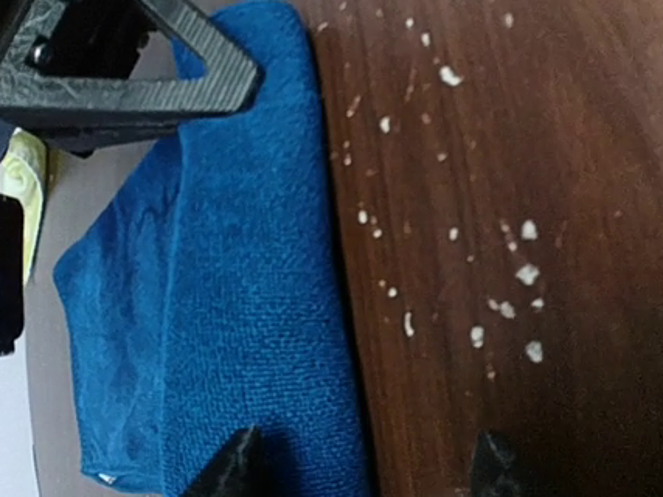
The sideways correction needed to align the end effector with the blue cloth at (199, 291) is 4 centimeters to the left.
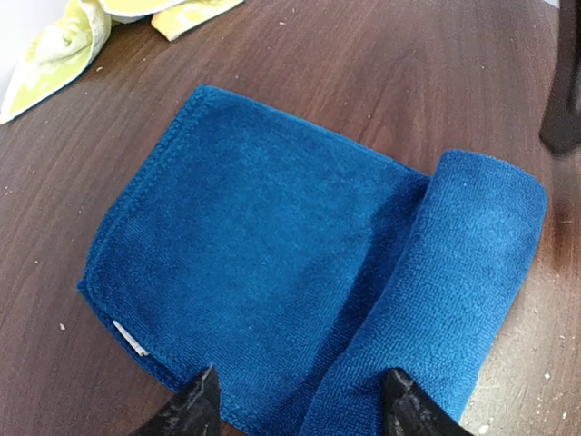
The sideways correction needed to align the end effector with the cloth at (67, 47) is 24 centimeters to the left.
